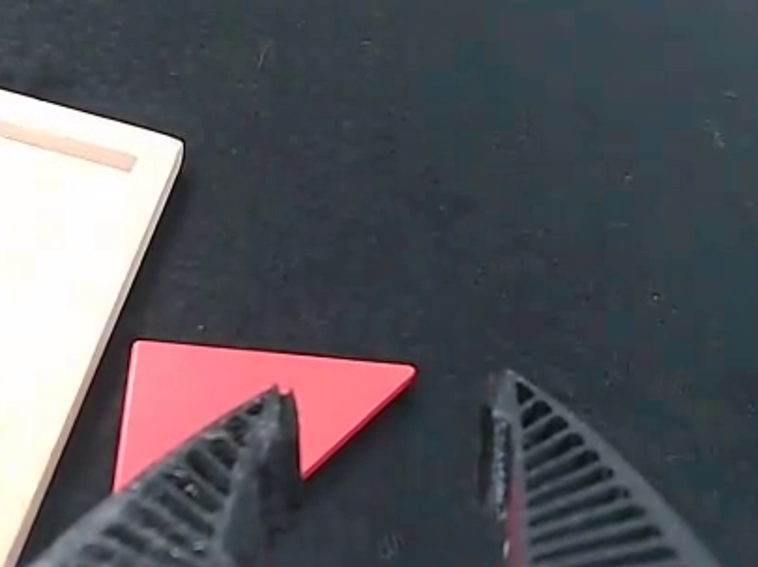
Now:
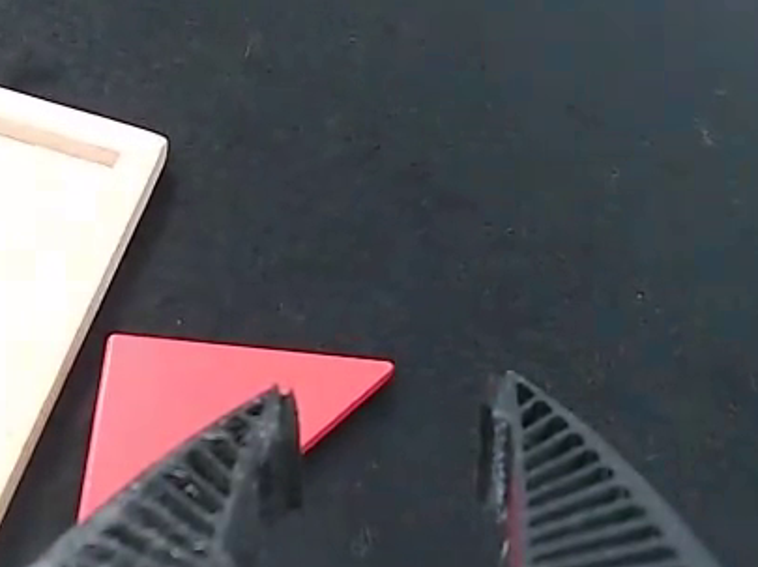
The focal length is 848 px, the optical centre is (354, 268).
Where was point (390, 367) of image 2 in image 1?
[412, 372]
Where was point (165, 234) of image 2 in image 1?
[185, 241]
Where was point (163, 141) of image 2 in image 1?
[179, 145]
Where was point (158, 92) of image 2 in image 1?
[174, 99]
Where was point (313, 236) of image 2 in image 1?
[331, 241]
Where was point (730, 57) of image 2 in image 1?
[739, 58]
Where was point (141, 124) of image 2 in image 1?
[157, 128]
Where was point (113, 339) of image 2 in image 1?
[137, 346]
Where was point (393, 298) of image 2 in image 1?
[412, 302]
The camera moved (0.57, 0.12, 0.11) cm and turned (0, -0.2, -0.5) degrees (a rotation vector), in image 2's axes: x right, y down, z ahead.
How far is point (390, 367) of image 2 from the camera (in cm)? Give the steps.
Same point in image 1: (412, 372)
Lens distortion: small
Without the rotation = (412, 372) rotated by (0, 0.2, 0.5) degrees = (414, 373)
Shift in x = 414 - 390 = 24 px
Pixels from centre = 414 - 354 = 60 px
Depth = (focal length * move right - pixels from centre * move ahead) / shift = (848 * 0.57 - 60 * 0.11) / 24 = (483.36 - 6.6) / 24 = 476.76 / 24 = 19.9 cm
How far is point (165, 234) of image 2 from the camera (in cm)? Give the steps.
Same point in image 1: (185, 241)
Lens distortion: small
Without the rotation = (185, 241) rotated by (0, 0.2, 0.5) degrees = (188, 240)
Shift in x = 188 - 165 = 23 px
Pixels from centre = 188 - 354 = -166 px
Depth = (focal length * move right - pixels from centre * move ahead) / shift = (848 * 0.57 - (-166) * 0.11) / 23 = (483.36 - (-18.26)) / 23 = 501.62 / 23 = 21.8 cm
